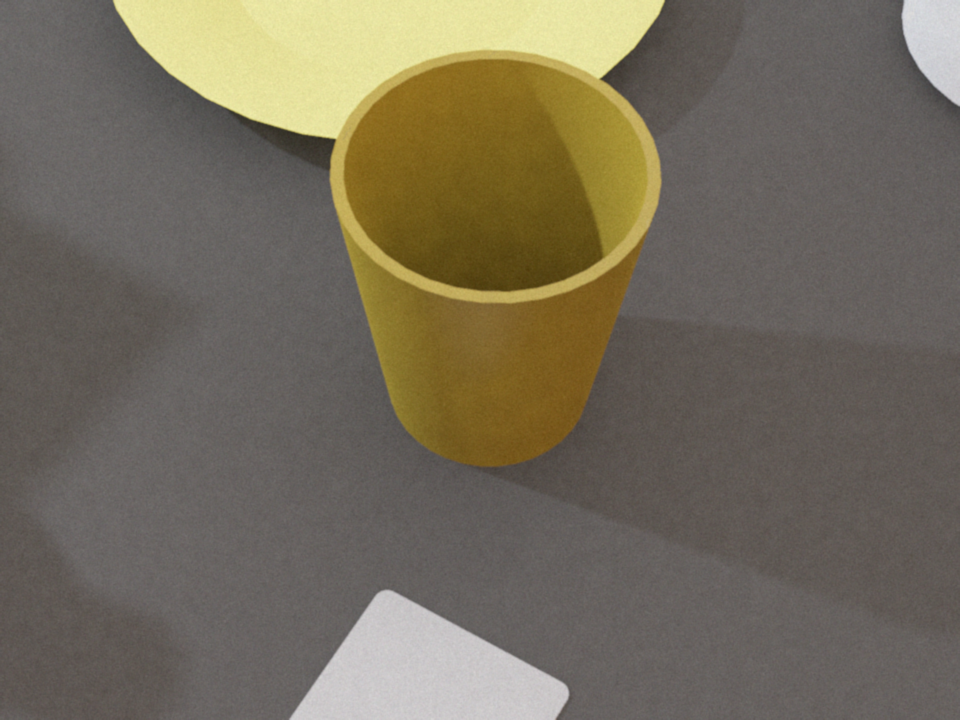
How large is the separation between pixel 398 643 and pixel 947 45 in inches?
9.38

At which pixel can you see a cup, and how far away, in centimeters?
(493, 218), 50.0 centimeters

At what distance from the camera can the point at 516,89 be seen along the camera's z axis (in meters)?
0.468

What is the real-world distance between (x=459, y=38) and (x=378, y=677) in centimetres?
20.9

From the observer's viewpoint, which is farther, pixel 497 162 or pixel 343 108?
pixel 343 108

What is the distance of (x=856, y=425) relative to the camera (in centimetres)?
50.7

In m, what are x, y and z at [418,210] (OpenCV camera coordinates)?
(-0.016, -0.038, 0.489)

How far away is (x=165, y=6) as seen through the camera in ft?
1.874

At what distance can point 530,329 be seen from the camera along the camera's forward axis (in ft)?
1.420

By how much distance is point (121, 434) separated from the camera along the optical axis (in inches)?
19.75

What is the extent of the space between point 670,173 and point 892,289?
0.072m

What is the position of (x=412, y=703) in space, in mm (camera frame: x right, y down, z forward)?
(-16, 82, 459)

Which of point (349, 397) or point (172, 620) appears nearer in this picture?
point (172, 620)

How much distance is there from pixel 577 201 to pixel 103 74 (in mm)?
170

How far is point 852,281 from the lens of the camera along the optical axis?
534 mm

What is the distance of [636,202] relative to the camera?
1.480 ft

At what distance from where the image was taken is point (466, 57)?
0.461 metres

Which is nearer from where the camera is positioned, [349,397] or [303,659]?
[303,659]
